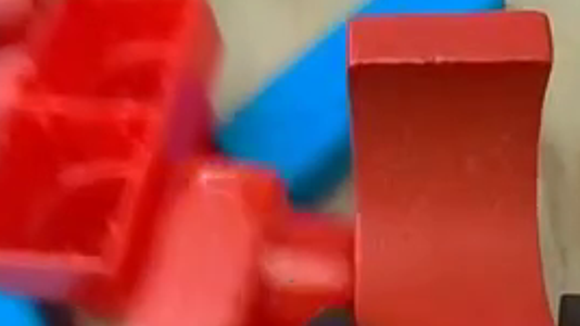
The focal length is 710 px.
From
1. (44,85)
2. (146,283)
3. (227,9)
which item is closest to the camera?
(146,283)

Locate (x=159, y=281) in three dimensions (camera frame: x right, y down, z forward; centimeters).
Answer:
(-2.1, 2.0, 11.8)

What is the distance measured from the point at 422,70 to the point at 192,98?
0.194ft

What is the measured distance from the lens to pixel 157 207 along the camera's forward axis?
0.426 feet

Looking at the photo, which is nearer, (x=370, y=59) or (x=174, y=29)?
(x=370, y=59)

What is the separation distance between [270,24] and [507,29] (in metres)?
0.101

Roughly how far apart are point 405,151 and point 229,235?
35mm

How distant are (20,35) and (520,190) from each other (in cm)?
12.7

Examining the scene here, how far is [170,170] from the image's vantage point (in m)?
0.134

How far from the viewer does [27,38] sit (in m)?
0.176

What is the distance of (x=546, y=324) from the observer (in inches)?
3.57

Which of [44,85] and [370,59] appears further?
[44,85]

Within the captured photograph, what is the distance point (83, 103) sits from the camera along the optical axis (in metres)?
0.135

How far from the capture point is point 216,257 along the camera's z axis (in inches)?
4.66

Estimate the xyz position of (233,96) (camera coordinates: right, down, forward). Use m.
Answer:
(-0.013, -0.016, 0.180)

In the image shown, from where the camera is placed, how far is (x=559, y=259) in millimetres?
141

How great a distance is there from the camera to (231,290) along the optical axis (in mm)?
115
